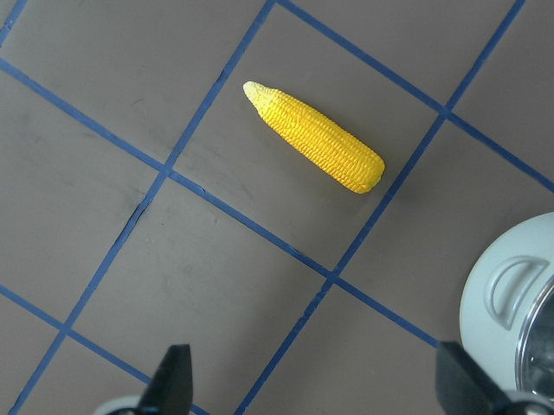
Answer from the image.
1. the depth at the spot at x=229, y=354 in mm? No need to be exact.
502
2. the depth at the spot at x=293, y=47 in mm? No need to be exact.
464
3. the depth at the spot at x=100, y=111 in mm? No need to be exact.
471
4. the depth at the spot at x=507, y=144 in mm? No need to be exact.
476
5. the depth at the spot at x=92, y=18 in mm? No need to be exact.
460
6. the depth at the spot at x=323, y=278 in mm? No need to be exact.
492
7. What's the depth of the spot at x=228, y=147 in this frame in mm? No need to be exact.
476
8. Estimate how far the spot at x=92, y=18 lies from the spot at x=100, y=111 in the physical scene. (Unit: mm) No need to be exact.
105
